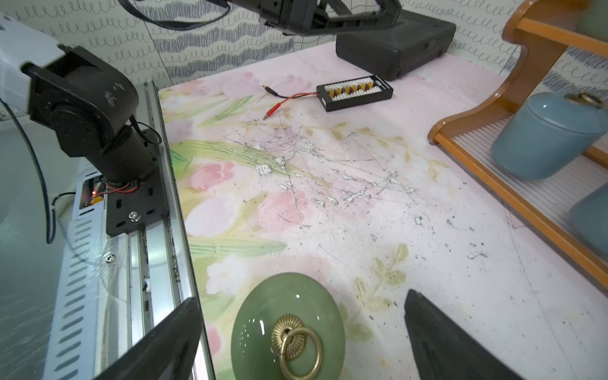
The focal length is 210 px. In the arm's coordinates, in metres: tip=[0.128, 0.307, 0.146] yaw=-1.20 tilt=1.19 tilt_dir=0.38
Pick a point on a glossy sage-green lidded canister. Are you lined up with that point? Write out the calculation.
Glossy sage-green lidded canister: at (288, 326)
Spot straight below the gripper: (302, 328)
Error right in the picture ≈ -0.009 m
Error up in the picture ≈ 0.000 m
Picture right, in the arm's axes = (cos(yaw), sin(yaw)) = (cos(-1.20), sin(-1.20)) = (0.362, -0.932)
Picture up, in the arm's axes = (-sin(yaw), cos(yaw)) = (0.932, 0.362)
Move = error right · picture right + error up · picture up = -0.009 · (0.362, -0.932) + 0.000 · (0.932, 0.362) = (-0.003, 0.008) m
New position = tip + move = (0.128, 0.307) + (-0.003, 0.008) = (0.125, 0.315) m
Length of the move = √((-0.003)² + 0.008²) = 0.009 m
Lined up (within 0.02 m)? 0.009 < 0.02, so yes
